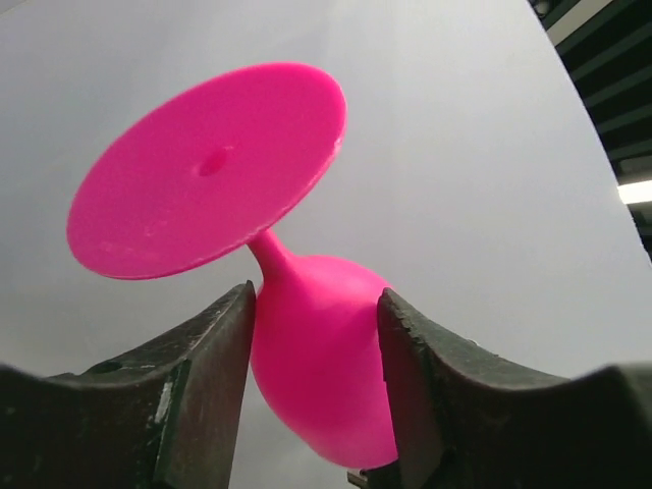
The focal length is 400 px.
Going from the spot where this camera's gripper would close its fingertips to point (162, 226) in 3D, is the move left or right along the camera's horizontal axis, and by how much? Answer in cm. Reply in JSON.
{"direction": "left", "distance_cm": 4.4}

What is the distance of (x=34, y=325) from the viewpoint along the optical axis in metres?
0.573

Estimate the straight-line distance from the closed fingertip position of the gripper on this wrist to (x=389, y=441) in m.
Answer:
0.079

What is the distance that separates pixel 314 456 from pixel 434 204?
40.5 cm

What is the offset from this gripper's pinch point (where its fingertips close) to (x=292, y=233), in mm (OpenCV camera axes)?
(-34, -38, 411)

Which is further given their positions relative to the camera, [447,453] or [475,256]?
[475,256]

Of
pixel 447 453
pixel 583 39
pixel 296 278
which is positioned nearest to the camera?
pixel 447 453

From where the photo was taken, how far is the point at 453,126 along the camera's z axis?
0.545 m

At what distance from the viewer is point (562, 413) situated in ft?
0.140

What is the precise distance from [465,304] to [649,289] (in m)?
0.263

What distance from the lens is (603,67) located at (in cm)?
152.1

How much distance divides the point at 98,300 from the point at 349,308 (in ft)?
1.778

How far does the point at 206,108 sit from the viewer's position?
142 millimetres

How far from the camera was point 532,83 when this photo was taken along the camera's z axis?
53.7 cm

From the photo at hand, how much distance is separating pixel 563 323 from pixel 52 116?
80.2cm

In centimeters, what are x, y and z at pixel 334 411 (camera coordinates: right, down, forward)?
(0.6, 6.2, 15.1)

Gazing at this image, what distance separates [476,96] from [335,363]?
0.513m

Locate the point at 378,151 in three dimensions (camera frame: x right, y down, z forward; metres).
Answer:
(0.083, -0.132, 0.551)

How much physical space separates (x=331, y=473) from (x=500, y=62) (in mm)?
631

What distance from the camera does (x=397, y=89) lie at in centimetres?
54.7

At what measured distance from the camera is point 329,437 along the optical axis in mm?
159

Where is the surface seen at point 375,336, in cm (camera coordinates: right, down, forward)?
(2.1, 3.3, 14.9)

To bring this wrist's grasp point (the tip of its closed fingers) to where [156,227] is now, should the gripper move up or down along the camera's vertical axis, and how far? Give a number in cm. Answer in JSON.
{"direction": "up", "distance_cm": 2.5}

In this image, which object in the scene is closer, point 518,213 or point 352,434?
point 352,434

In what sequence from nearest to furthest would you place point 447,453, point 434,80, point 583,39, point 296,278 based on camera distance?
point 447,453 → point 296,278 → point 434,80 → point 583,39

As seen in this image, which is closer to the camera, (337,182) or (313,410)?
(313,410)

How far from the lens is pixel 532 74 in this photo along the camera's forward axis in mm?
536
